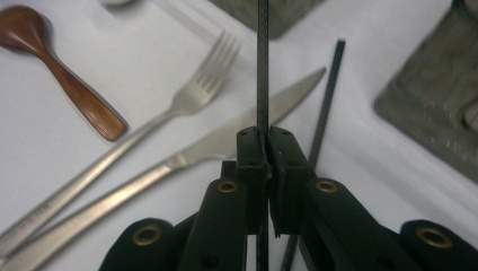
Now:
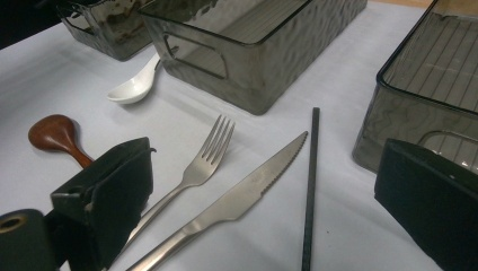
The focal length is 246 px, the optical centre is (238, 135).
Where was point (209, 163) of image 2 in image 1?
[204, 89]
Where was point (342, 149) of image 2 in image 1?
[362, 95]
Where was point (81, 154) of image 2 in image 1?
[53, 59]
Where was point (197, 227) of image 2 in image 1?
[183, 162]
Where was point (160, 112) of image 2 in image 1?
[151, 20]
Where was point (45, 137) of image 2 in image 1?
[7, 31]
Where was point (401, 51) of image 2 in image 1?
out of view
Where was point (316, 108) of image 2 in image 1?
[341, 41]
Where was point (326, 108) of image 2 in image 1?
[353, 42]
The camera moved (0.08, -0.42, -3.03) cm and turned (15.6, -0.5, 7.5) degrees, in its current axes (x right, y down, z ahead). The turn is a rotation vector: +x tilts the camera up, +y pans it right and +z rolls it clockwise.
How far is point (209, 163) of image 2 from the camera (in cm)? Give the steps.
Match in image 1: (204, 89)
Lens distortion: small
With the camera's turn undone = (204, 89) rotated by (-15.6, 0.5, -7.5) degrees = (205, 161)
Parallax in x = 205 - 209 = -4 px, too small to triangulate
Estimated depth ~ 20.5 cm
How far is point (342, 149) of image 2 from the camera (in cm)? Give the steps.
Match in image 1: (362, 95)
Lens distortion: small
With the camera's turn undone = (362, 95) rotated by (-15.6, 0.5, -7.5) degrees = (361, 146)
Parallax in x = 361 - 342 = 19 px
Pixels from centre = 361 - 238 = 123 px
Depth = (focal length * move right - pixels from centre * move ahead) / parallax = (246 * 0.08 - 123 * (-3.03)) / 19 = (19.68 - (-372.69)) / 19 = 392.37 / 19 = 20.7 cm
